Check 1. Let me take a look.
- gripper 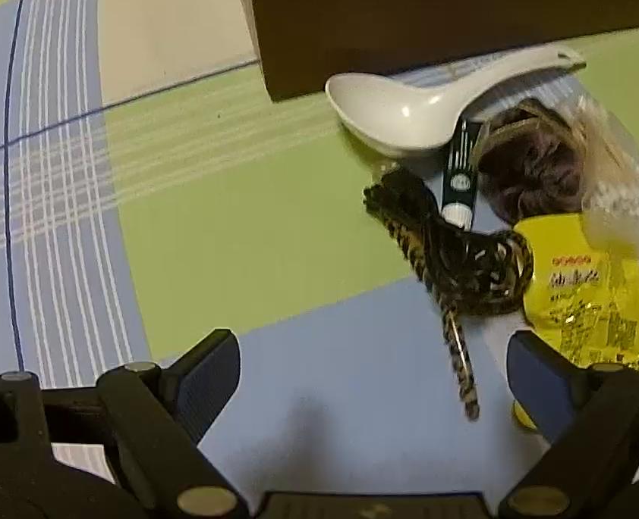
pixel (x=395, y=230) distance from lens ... 10.7 inches
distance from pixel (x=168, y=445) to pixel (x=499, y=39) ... 12.8 inches
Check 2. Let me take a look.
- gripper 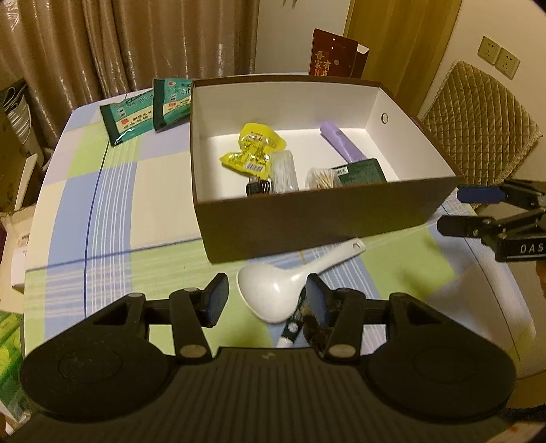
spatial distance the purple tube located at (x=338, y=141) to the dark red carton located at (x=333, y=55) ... 8.3 inches
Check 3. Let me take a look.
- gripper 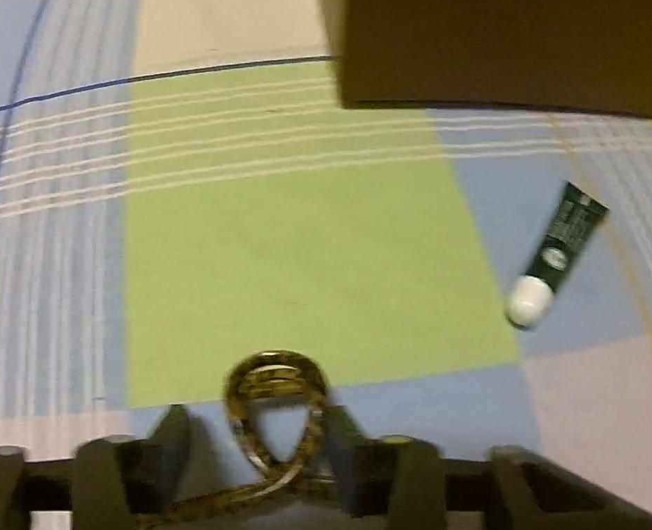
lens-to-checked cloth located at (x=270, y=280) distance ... 7.8 inches
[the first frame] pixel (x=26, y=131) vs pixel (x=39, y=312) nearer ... pixel (x=39, y=312)
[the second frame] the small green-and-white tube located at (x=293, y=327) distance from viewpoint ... 9.7 inches
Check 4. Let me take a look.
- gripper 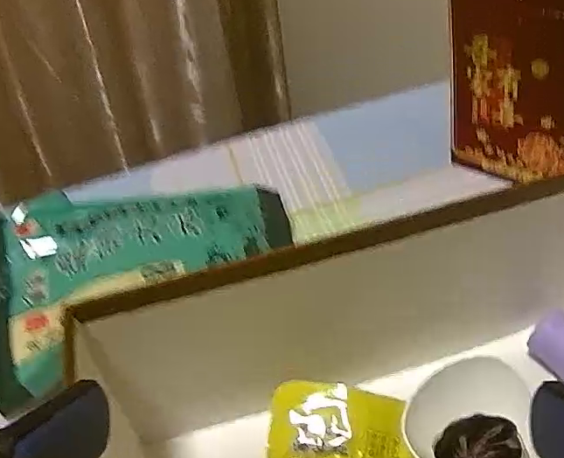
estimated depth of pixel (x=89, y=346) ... 10.8 inches
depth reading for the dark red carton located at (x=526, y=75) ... 15.5 inches
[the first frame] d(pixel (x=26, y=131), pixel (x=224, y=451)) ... 9.4 inches
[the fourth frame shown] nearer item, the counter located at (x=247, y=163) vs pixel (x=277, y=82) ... the counter located at (x=247, y=163)
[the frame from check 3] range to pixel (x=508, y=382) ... 7.2 inches
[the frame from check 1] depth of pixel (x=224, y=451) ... 9.3 inches
